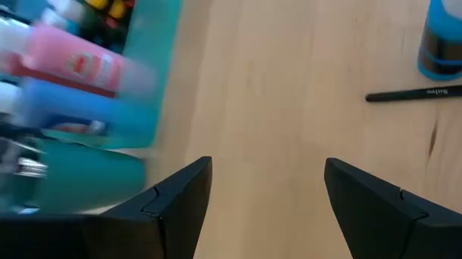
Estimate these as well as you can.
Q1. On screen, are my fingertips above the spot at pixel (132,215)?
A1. yes

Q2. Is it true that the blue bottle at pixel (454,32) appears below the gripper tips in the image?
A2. no

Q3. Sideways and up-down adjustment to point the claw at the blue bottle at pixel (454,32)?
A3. 9.4 centimeters to the right / 5.7 centimeters up

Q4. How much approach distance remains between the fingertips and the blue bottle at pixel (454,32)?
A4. 3.4 centimeters

